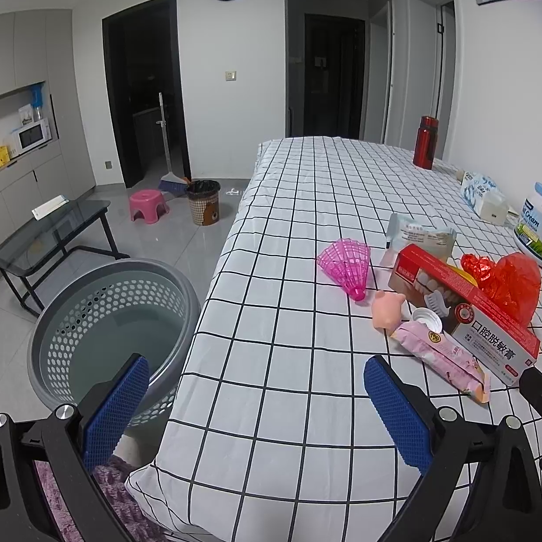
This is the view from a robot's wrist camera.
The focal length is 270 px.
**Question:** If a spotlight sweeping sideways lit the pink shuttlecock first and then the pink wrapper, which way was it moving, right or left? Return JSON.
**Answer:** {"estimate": "right"}

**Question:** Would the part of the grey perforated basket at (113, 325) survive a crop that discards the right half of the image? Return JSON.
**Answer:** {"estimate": "yes"}

